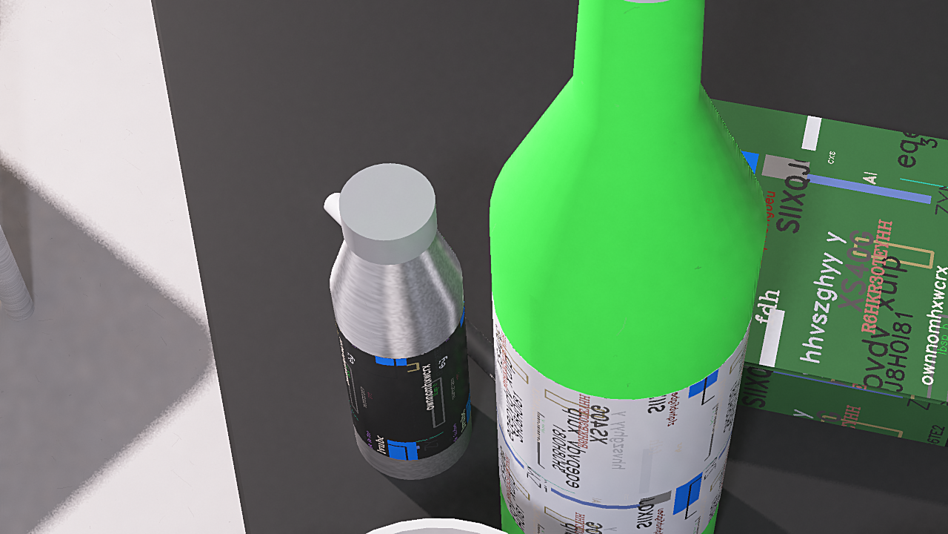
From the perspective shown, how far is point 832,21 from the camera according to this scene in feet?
2.537

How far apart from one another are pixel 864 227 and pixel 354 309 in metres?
0.216

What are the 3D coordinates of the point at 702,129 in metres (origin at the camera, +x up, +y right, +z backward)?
(0.034, 0.057, -0.443)

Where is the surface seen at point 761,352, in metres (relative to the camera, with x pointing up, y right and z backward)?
(-0.031, 0.105, -0.643)

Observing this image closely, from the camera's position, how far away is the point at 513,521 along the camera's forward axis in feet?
1.959

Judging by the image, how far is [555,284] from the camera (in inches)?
18.24

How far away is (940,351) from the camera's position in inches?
25.21

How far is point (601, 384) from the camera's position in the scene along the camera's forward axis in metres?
0.488

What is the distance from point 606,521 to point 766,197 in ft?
0.598

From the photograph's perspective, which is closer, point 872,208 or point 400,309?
point 400,309

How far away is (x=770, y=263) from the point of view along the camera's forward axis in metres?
0.665

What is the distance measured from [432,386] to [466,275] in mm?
108

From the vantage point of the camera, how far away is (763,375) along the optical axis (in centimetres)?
64.3

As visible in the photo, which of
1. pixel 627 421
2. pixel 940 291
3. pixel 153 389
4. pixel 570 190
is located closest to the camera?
pixel 570 190

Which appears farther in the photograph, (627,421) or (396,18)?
(396,18)

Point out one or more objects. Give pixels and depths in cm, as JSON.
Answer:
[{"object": "bottle", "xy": [401, 325], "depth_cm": 56.8}]

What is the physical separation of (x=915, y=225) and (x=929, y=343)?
5.3 cm

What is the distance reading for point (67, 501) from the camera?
164.7 cm
